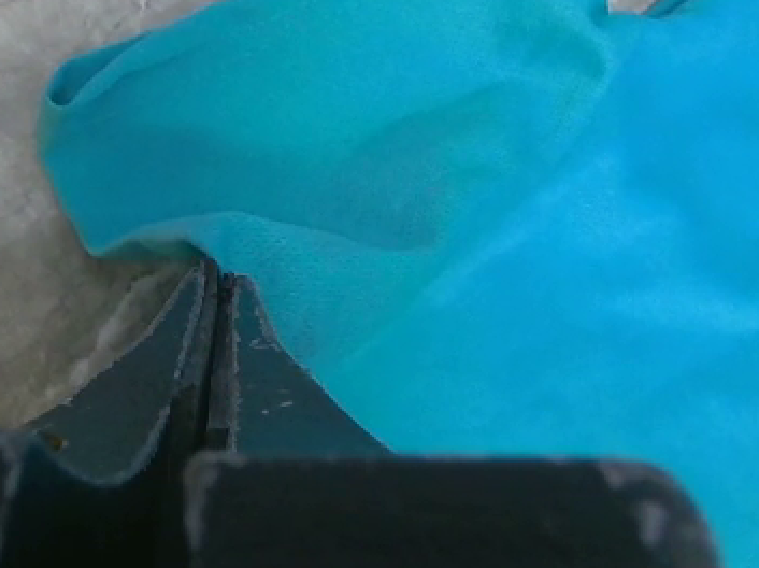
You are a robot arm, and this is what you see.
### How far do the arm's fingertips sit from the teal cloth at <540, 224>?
11.5 cm

